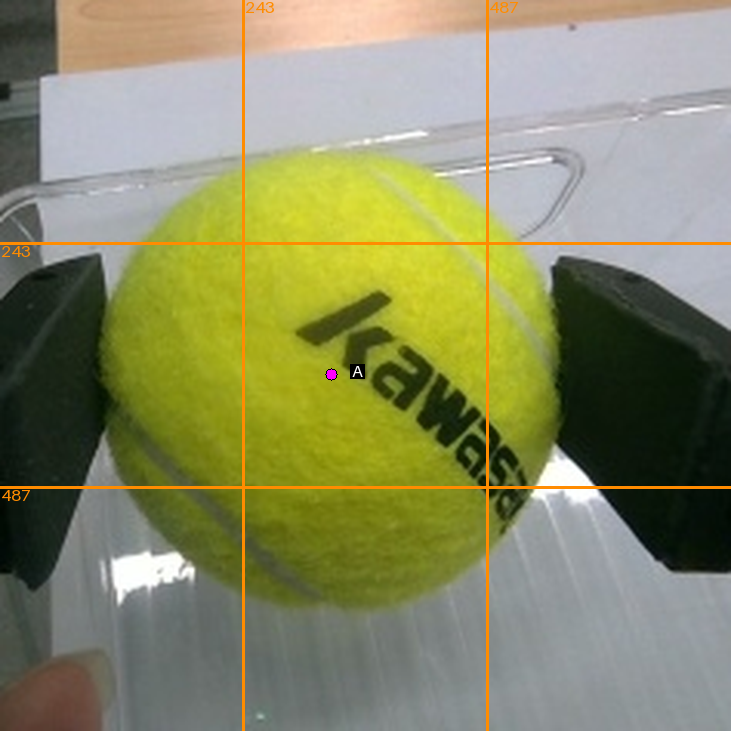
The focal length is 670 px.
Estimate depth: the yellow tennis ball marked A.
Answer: about 6.6 centimetres
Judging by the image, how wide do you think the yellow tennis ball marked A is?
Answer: about 5.3 centimetres
